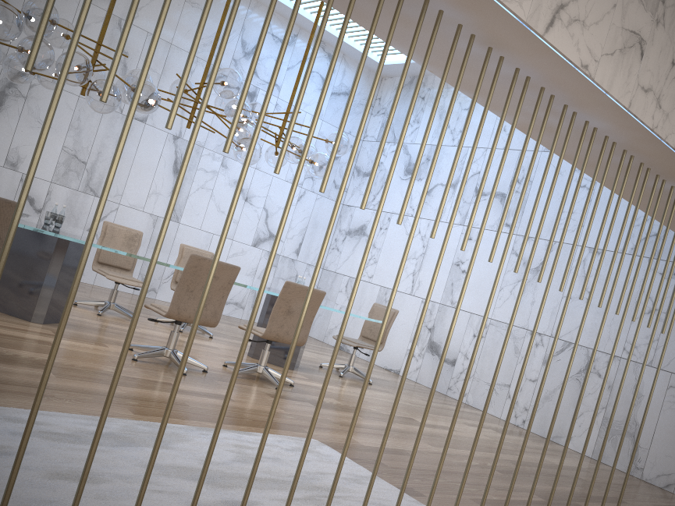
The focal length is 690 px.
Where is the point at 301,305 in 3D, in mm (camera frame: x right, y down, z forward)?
(-336, 492, 6512)

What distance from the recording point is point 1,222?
483cm

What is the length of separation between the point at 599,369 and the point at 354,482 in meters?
5.24

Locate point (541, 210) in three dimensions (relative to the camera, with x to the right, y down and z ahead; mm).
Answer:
(2836, -586, 9555)

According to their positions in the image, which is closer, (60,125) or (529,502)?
(529,502)

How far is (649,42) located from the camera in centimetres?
378

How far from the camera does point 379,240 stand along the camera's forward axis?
38.9 feet

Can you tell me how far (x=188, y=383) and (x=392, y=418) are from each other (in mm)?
2566

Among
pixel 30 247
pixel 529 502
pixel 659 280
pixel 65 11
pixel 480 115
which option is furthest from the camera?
pixel 480 115

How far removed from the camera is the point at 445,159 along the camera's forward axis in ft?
36.7

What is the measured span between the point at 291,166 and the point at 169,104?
2410mm

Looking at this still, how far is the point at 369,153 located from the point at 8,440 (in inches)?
399

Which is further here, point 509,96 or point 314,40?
point 314,40

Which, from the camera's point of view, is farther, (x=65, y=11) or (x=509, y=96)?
(x=65, y=11)

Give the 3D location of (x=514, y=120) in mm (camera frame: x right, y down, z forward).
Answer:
(927, -693, 3600)

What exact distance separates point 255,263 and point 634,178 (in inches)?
306

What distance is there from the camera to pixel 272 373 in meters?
6.73

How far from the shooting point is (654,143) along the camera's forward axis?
4.16m

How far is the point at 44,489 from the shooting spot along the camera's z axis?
272 cm

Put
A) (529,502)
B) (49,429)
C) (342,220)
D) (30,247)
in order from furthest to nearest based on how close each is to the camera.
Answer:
(342,220) → (30,247) → (529,502) → (49,429)

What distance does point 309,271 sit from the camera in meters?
12.6

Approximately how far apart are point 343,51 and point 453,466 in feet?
28.3

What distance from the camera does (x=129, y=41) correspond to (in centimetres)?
1002
